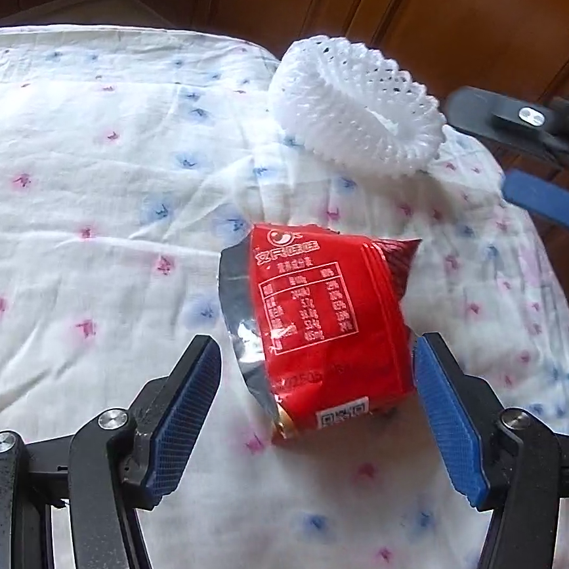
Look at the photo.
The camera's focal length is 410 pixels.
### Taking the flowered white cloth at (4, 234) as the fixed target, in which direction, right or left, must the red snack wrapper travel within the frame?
left

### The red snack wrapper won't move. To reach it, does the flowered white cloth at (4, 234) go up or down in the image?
down

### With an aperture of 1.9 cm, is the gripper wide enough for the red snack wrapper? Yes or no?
no

